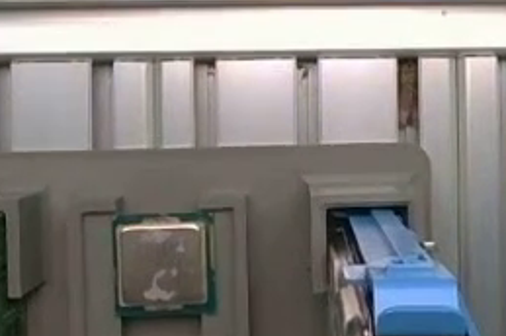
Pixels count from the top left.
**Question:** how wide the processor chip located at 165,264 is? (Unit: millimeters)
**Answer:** 35 mm.

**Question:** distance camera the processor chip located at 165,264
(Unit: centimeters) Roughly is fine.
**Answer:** 28 cm.

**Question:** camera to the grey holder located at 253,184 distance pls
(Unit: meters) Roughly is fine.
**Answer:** 0.29 m.

